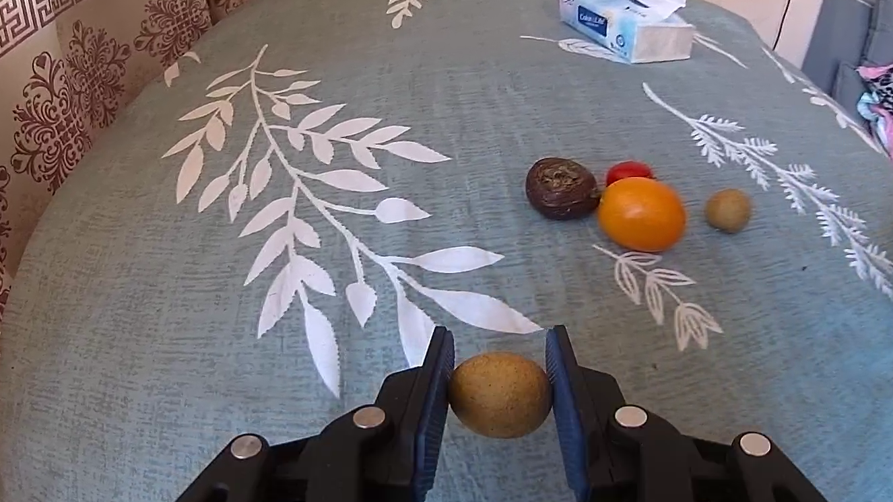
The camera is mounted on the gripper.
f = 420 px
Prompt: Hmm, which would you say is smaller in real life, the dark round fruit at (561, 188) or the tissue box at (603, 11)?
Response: the dark round fruit

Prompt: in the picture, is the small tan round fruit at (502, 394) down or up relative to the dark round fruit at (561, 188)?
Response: down

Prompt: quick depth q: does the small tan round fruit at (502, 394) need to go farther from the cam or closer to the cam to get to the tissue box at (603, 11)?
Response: farther

